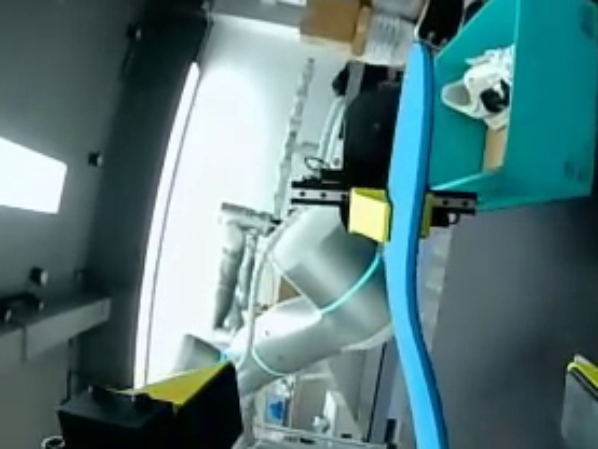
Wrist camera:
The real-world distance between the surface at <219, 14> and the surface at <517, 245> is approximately 5.1 meters.
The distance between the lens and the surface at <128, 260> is 4.9 meters.
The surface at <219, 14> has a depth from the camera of 4.9 meters.
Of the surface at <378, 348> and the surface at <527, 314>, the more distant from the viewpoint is the surface at <378, 348>.
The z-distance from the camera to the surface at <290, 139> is 4.2 meters.
